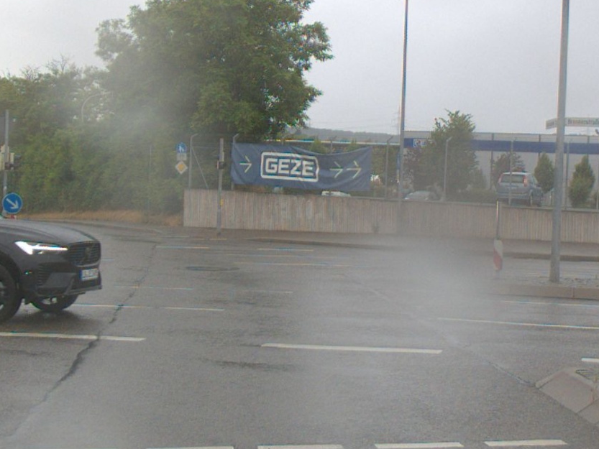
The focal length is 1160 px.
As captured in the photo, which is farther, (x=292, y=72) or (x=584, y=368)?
(x=292, y=72)

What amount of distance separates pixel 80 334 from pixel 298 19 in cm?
4081

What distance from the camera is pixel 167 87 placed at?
52.1 meters

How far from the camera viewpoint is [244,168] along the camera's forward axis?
4491 cm

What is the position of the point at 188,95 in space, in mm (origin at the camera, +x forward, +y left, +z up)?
(51884, 4978, 5526)

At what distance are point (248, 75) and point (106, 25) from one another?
13283 mm

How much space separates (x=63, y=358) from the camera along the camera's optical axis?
10621 millimetres

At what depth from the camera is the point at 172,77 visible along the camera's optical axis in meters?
51.2

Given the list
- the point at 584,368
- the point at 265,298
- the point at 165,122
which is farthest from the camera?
the point at 165,122

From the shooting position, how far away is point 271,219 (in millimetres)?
43838

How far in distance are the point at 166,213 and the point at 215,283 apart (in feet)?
115

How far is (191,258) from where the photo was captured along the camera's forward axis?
2681cm

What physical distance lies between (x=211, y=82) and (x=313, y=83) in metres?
4.60

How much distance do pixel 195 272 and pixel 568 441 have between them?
1554 cm

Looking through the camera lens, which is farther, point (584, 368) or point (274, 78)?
point (274, 78)

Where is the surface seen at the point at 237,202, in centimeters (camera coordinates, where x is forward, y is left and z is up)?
(4506, 241, 80)

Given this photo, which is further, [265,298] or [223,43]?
[223,43]

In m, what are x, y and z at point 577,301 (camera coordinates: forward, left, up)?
(17.42, -4.17, -1.10)

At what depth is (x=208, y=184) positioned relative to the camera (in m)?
48.5

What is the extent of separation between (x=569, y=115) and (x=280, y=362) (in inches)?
416

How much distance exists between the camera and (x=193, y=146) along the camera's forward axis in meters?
51.7

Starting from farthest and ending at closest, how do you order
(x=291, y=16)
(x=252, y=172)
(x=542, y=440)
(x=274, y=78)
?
(x=291, y=16), (x=274, y=78), (x=252, y=172), (x=542, y=440)

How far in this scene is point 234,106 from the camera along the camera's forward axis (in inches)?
1891
